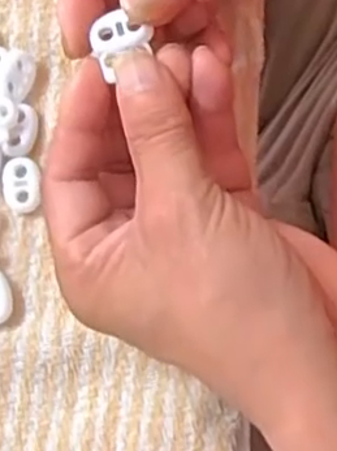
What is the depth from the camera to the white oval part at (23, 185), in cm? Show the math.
Edges: (21, 157), (21, 214)
Real size across the view ≈ 2.3 cm
Apparent size = 214 − 157 = 57 px
Focal length ≈ 770 px
Distance = focal length × real size ÷ apparent size = 770 × 2.3 ÷ 57 = 31.1 cm
